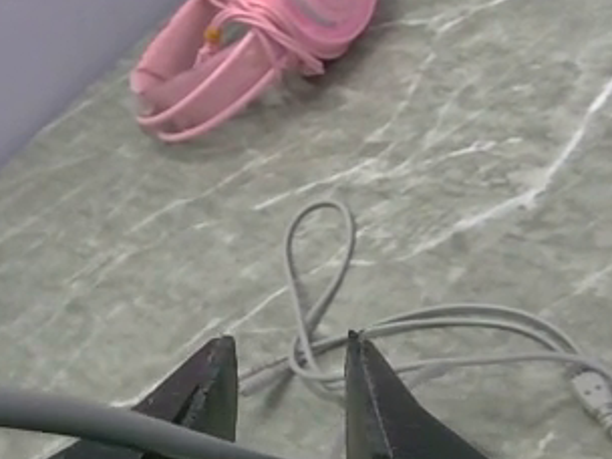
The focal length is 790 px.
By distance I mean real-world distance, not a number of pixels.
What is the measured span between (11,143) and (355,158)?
37.7 cm

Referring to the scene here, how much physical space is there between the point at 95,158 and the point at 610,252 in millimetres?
424

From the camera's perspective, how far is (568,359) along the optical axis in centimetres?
33.6

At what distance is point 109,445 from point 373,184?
0.388m

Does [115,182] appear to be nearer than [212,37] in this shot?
No

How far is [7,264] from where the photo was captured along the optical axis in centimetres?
59.8

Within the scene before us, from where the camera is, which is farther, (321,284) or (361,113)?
(361,113)

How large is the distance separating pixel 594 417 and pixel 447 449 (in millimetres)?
251

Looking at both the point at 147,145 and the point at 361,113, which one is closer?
the point at 361,113

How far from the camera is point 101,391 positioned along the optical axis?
1.501 feet

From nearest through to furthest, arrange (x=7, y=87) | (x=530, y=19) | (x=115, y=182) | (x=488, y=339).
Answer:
1. (x=488, y=339)
2. (x=530, y=19)
3. (x=115, y=182)
4. (x=7, y=87)

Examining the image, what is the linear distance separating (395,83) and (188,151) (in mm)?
163

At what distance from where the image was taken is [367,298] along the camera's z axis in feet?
1.358

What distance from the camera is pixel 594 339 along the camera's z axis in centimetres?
33.9

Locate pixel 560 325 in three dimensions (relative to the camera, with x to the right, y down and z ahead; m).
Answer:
(0.114, 0.043, 0.351)

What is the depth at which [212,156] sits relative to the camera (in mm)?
570

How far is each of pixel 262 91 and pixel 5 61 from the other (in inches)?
11.35

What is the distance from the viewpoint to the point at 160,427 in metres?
0.096

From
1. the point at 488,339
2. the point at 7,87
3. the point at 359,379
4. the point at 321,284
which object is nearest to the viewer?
the point at 359,379

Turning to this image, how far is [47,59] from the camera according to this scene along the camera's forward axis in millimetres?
722

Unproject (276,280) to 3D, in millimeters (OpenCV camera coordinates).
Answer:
(-17, 30, 454)

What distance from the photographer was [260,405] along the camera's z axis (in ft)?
1.304

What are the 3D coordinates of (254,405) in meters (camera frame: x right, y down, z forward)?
(-0.026, 0.089, 0.400)
